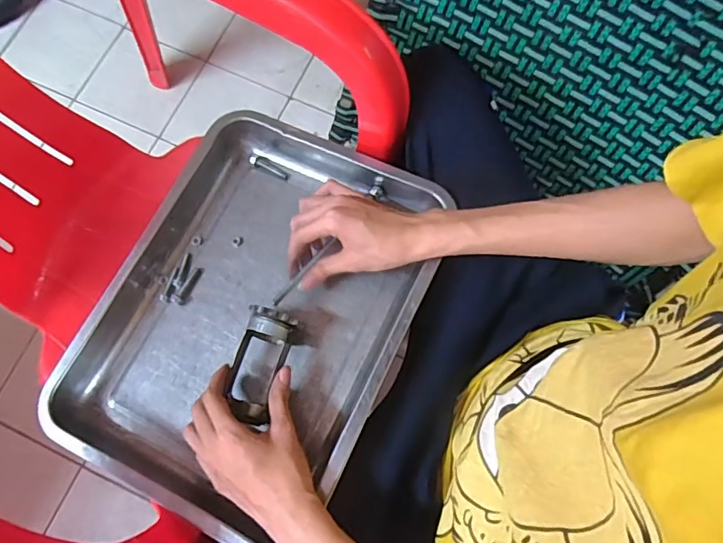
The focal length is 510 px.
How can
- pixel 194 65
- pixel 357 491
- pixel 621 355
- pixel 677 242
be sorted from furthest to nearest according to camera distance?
1. pixel 194 65
2. pixel 357 491
3. pixel 677 242
4. pixel 621 355

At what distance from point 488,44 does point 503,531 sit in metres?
0.634

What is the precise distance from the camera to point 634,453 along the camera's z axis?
0.242 meters

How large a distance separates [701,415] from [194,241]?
48.9 centimetres

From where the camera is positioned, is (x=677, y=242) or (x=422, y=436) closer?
(x=677, y=242)

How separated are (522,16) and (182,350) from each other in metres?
0.613

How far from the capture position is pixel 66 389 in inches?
19.78

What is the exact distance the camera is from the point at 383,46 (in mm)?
471

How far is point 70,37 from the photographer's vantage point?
3.648 feet

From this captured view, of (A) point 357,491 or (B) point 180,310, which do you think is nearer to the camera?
(A) point 357,491

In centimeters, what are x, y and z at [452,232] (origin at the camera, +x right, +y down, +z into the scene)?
(8.4, -3.6, 47.7)

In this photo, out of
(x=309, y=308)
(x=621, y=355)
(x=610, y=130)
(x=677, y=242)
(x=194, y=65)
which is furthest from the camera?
(x=194, y=65)

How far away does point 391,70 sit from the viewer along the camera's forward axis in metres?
0.489

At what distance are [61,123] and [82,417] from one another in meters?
0.300

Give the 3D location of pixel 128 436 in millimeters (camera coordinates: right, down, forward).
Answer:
(-234, 166, 499)

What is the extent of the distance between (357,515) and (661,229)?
0.366m

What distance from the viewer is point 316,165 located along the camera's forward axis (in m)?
0.579

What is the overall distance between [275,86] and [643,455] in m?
1.029

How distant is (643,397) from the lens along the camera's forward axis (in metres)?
0.274

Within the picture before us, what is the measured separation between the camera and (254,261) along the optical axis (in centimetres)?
56.1

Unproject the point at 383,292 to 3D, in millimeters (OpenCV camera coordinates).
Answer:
(23, 22, 548)

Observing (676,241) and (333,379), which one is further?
(333,379)

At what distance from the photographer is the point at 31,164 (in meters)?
0.513
